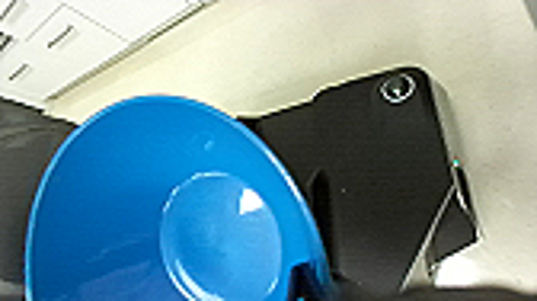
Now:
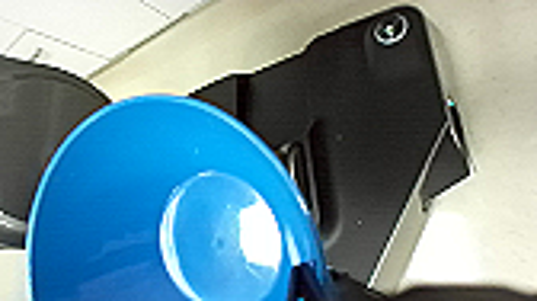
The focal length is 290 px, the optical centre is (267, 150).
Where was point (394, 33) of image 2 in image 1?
[401, 93]
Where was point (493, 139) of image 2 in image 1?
[501, 201]
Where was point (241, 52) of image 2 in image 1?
[250, 95]
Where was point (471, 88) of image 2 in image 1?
[477, 147]
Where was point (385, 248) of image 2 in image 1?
out of view
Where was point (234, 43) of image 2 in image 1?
[245, 86]
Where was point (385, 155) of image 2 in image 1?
[389, 213]
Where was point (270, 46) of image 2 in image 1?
[278, 91]
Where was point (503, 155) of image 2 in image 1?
[511, 218]
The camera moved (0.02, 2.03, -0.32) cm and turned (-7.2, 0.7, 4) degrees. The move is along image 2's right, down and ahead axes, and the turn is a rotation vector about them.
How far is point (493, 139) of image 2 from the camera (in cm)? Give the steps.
In image 1: (501, 201)
Lens distortion: small
With the camera's turn undone = (501, 201) rotated by (7.2, -0.7, -4) degrees = (494, 148)
Disparity in y = 148 - 139 = 9 px, too small to triangulate
Depth by eye: about 64.9 cm
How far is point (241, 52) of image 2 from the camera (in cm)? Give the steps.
In image 1: (250, 95)
Lens distortion: small
With the camera's turn undone = (250, 95) rotated by (7.2, -0.7, -4) degrees = (241, 58)
Disparity in y = 58 - 52 = 6 px, too small to triangulate
Depth by eye: about 106.2 cm
